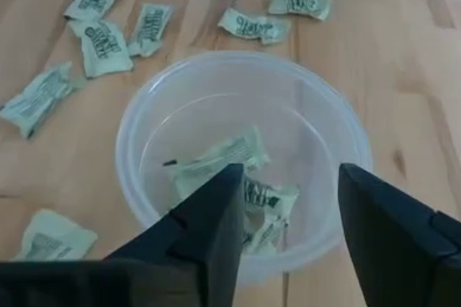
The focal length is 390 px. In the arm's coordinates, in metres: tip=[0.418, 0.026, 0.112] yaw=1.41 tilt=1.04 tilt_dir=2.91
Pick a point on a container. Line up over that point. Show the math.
Container: pixel (224, 91)
Where the gripper would land: (256, 299)
Offset right in the image ≈ -0.025 m
Offset up in the image ≈ 0.080 m
Image right, in the arm's axes = (cos(yaw), sin(yaw)) = (cos(1.41), sin(1.41)) = (0.160, 0.987)
Image up, in the arm's axes = (-sin(yaw), cos(yaw)) = (-0.987, 0.160)
Move = offset right * image right + offset up * image up = -0.025 * (0.160, 0.987) + 0.080 * (-0.987, 0.160) = (-0.083, -0.012) m
Target = tip + move = (0.418, 0.026) + (-0.083, -0.012) = (0.335, 0.014) m
Length of the move = sqrt((-0.083)^2 + (-0.012)^2) = 0.084 m
Lined up before moving (within 0.02 m)? 0.084 >= 0.02, so no
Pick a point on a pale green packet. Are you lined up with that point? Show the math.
Pale green packet: pixel (103, 43)
Where the gripper would land: (256, 299)
Offset right in the image ≈ -0.119 m
Offset up in the image ≈ 0.172 m
Image right, in the arm's axes = (cos(yaw), sin(yaw)) = (cos(1.41), sin(1.41)) = (0.160, 0.987)
Image up, in the arm's axes = (-sin(yaw), cos(yaw)) = (-0.987, 0.160)
Move = offset right * image right + offset up * image up = -0.119 * (0.160, 0.987) + 0.172 * (-0.987, 0.160) = (-0.189, -0.090) m
Target = tip + move = (0.418, 0.026) + (-0.189, -0.090) = (0.229, -0.064) m
Length of the move = sqrt((-0.189)^2 + (-0.090)^2) = 0.209 m
Lined up (within 0.02 m)? 0.209 >= 0.02, so no
